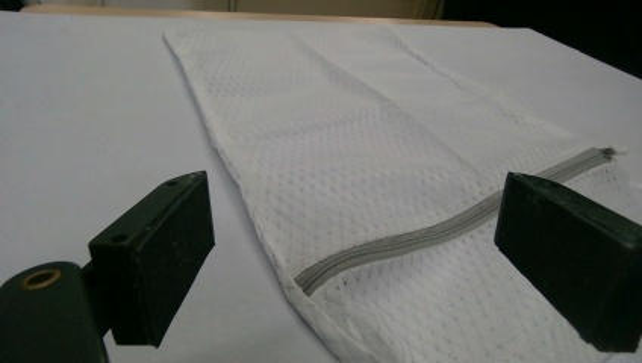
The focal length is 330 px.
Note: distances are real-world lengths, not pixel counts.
range the spot at (94, 201) to the spot at (155, 112): 0.094 m
the spot at (296, 209) distance from viewpoint: 0.200 m
extra depth of the spot at (274, 103) over the spot at (485, 232): 0.073 m
the spot at (438, 207) camera depth: 0.220 m
